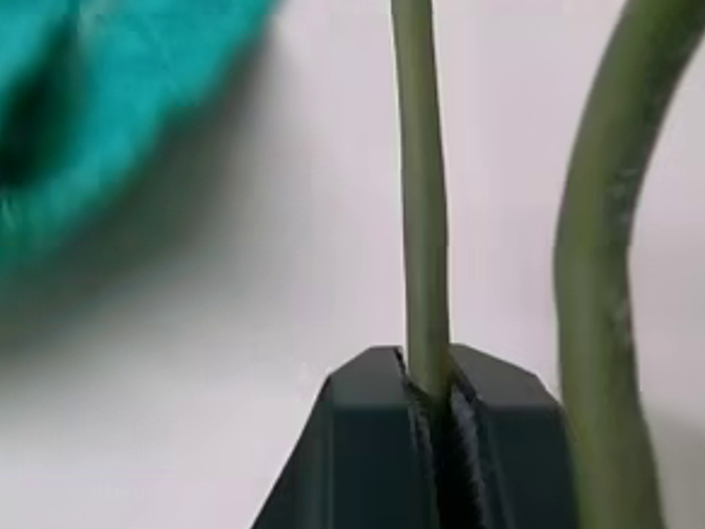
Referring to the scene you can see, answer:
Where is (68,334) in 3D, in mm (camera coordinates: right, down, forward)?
(-46, 12, 154)

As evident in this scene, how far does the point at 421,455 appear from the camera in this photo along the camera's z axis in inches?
2.77

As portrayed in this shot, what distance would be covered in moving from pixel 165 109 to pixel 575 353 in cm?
11.2

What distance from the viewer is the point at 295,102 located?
0.16 meters

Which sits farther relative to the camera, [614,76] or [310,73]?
[310,73]

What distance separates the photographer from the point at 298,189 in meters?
0.15

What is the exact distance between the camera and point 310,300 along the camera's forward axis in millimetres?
147

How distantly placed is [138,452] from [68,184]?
4.5cm

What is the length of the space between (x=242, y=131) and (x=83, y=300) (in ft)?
0.13

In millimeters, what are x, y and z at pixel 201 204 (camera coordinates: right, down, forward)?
(-24, -10, 155)

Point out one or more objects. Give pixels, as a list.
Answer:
- thin wire (411, 141)

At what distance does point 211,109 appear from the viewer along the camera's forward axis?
16.0 centimetres

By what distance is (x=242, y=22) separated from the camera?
0.16 metres

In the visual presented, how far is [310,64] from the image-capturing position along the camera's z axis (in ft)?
0.52

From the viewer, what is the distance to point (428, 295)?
86 millimetres

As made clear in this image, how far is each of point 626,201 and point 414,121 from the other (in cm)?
3.4
